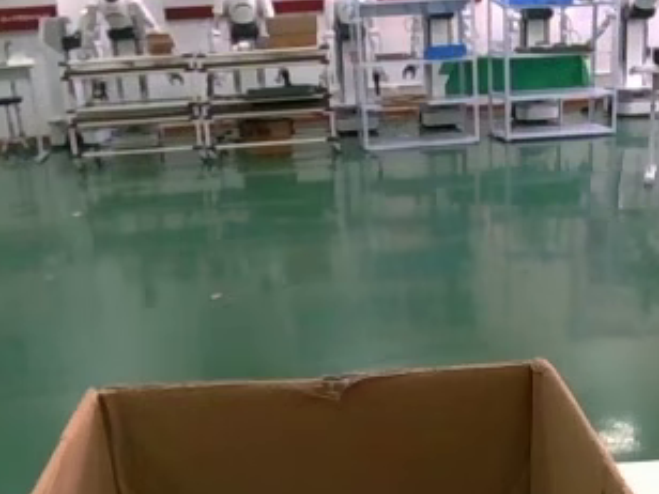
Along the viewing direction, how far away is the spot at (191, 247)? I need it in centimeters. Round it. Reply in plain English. Relative to the camera, the spot at (191, 247) sits at a depth of 425 cm.
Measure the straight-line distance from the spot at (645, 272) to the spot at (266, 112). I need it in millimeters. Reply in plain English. A straight line from the spot at (645, 272) to the spot at (266, 112) would be 3704 mm long.
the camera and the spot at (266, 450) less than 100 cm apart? yep
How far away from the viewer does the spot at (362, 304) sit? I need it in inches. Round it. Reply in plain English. The spot at (362, 304) appears at a camera distance of 130 in.
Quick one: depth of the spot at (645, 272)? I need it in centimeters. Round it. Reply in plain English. The camera is separated from the spot at (645, 272) by 342 cm.
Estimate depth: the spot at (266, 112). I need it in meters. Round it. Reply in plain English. Measured from the camera, the spot at (266, 112) is 6.47 m away.
